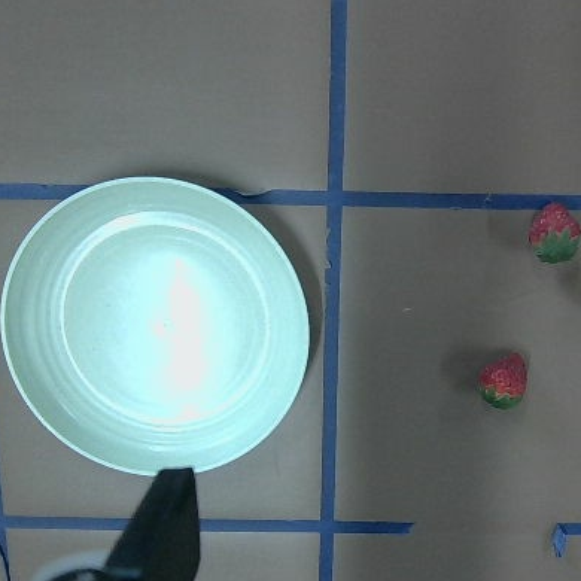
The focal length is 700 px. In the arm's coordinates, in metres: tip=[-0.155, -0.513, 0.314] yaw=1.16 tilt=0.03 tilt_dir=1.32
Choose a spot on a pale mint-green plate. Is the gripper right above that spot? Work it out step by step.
Pale mint-green plate: pixel (155, 325)
Going straight down, the gripper lands at: (367, 281)
Offset right in the picture ≈ -0.139 m
Offset up in the picture ≈ -0.026 m
Picture right, in the arm's axes = (cos(yaw), sin(yaw)) = (cos(1.16), sin(1.16)) = (0.399, 0.917)
Picture up, in the arm's axes = (-sin(yaw), cos(yaw)) = (-0.917, 0.399)
Move = offset right × picture right + offset up × picture up = -0.139 × (0.399, 0.917) + (-0.026) × (-0.917, 0.399) = (-0.032, -0.138) m
Goal = tip + move = (-0.155, -0.513) + (-0.032, -0.138) = (-0.187, -0.651) m
Length of the move = √((-0.032)² + (-0.138)²) = 0.142 m
Lined up (within 0.02 m)? 0.142 ≥ 0.02, so no
